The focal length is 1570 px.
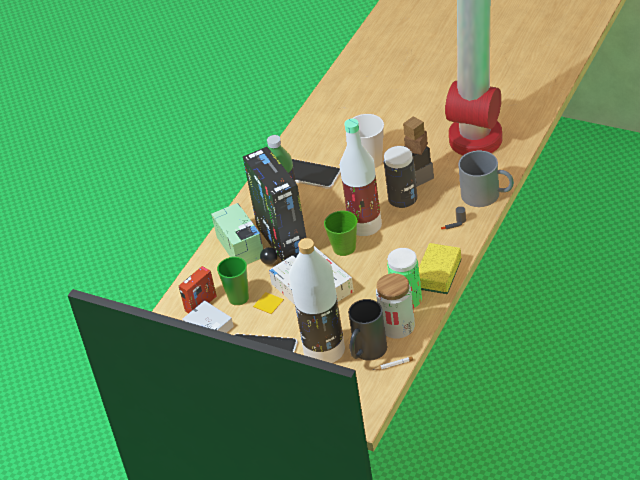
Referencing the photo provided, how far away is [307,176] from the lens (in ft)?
12.153

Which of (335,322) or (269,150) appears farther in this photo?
(269,150)

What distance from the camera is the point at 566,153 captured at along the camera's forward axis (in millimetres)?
4747

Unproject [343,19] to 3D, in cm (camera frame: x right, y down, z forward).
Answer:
(8.1, -75.7, 538.1)

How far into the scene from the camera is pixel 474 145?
367.2 cm

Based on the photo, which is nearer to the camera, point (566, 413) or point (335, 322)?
point (335, 322)

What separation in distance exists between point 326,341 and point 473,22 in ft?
2.668

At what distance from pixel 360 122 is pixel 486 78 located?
31.8 cm

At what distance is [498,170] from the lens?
11.578ft

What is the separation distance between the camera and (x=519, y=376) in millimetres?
4133

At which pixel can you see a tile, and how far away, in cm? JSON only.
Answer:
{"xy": [268, 303], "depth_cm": 342.3}

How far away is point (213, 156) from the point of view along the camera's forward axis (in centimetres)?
493.5

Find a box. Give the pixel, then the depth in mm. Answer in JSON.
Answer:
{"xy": [210, 318], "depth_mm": 3374}

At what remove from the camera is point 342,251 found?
137.56 inches

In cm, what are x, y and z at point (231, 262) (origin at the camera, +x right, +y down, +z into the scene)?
(-19.3, 4.9, 341.4)

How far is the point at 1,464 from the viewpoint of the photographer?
4.127 meters

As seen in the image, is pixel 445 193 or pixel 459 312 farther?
pixel 459 312

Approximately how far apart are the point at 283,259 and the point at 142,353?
47.1 cm

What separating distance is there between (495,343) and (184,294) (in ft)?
3.764
